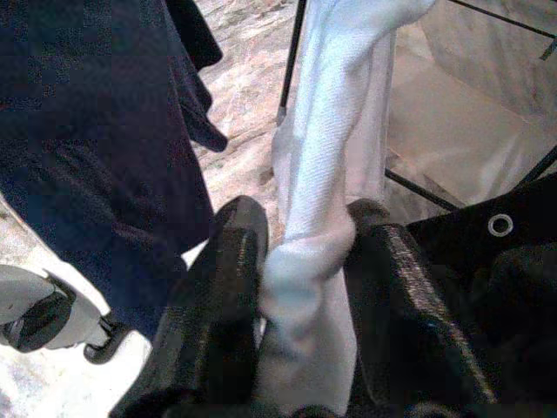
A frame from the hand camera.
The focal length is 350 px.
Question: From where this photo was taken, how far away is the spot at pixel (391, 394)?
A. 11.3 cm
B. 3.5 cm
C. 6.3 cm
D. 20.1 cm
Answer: C

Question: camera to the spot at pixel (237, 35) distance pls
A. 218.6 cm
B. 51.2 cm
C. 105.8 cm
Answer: C

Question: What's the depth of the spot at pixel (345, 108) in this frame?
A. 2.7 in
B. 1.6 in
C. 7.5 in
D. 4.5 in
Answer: A

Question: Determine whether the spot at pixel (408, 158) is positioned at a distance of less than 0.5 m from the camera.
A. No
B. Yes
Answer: A

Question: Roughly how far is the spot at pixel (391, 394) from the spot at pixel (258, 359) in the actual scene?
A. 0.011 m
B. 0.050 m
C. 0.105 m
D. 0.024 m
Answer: D

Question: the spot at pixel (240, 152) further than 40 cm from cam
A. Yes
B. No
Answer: A

